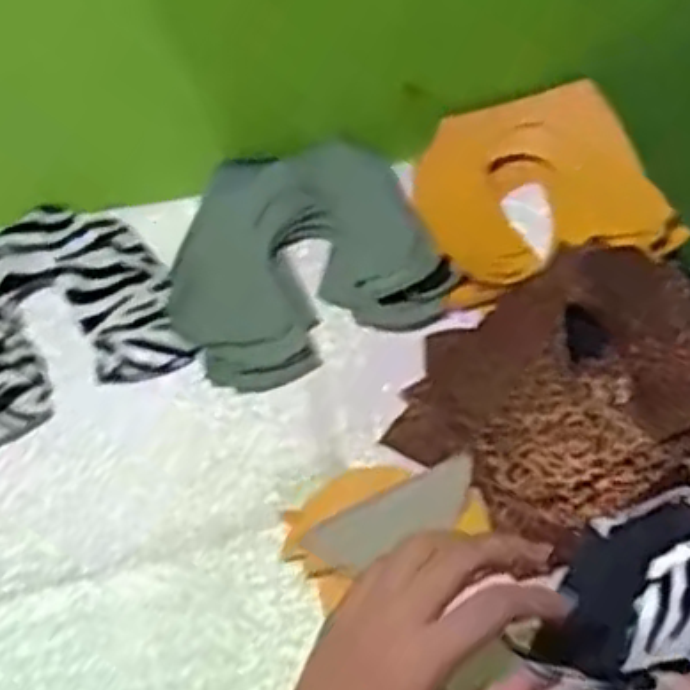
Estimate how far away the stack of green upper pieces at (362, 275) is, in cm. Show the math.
Edges: (172, 329), (425, 225)
True span ≈ 18.7 cm
Span in pixels = √((425 - 172)² + (329 - 225)²) = 274 px
Focal length ≈ 1060 px
Distance = focal length · true span / span in pixels = 1060 · 18.7 / 274 = 72.3 cm
